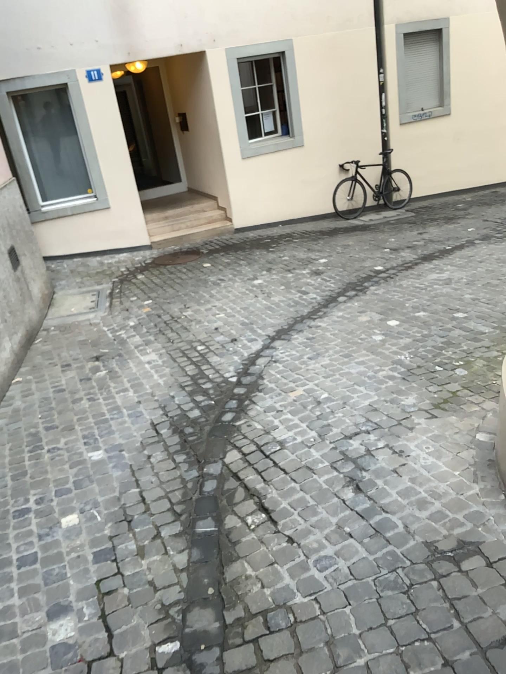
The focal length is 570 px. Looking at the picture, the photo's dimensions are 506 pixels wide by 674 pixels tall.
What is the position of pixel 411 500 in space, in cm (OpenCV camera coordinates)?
(68, 73, 242)

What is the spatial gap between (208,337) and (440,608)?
3.30 meters

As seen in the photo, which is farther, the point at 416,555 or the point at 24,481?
the point at 24,481

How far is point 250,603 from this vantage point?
2.06 metres

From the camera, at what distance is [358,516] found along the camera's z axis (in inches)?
93.9

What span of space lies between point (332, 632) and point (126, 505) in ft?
4.14

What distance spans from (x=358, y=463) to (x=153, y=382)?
189 centimetres

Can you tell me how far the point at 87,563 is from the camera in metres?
2.39

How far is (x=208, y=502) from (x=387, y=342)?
2141mm

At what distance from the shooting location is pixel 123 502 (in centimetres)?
279

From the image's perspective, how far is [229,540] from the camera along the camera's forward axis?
242 cm

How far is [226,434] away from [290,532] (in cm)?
99

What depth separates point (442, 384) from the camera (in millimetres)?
3502

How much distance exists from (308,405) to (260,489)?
33.3 inches

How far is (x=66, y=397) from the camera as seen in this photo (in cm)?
407

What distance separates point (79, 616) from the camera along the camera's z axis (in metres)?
2.13

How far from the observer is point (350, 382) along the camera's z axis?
3672 millimetres

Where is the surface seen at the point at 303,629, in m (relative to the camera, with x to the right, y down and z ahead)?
(0.17, 1.01, 1.90)

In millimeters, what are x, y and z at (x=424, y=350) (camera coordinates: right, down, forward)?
(1242, 148, 4074)
